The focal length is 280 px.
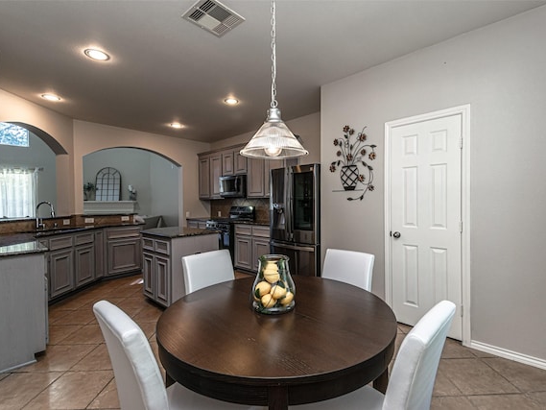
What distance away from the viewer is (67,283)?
3.77 metres

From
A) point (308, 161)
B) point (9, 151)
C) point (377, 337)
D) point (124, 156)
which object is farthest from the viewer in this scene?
point (124, 156)

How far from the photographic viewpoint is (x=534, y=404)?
164cm

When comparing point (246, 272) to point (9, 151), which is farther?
point (9, 151)

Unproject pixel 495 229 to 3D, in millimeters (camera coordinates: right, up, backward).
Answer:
(1801, -201, -2165)

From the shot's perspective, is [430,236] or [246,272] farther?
[246,272]

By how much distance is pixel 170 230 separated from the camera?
358 cm

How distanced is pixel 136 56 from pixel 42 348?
8.69 feet

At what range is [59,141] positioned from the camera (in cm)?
440

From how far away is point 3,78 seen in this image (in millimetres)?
3195

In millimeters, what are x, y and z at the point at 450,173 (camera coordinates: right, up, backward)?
(1575, 281, -2393)

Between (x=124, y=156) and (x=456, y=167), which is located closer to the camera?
(x=456, y=167)

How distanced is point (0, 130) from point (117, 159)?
8.65ft

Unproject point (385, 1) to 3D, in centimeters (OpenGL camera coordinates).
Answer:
(79, 142, -191)

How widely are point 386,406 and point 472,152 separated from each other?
7.25 feet

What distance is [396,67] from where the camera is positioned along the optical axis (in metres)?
2.71

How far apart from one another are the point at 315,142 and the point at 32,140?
7981 mm

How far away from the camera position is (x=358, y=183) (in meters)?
3.01

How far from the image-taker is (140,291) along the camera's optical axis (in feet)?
13.3

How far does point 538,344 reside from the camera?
1984mm

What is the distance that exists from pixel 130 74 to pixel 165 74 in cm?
38

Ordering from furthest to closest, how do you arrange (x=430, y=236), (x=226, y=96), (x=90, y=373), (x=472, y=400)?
(x=226, y=96) → (x=430, y=236) → (x=90, y=373) → (x=472, y=400)

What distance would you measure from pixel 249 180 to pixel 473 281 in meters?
3.80
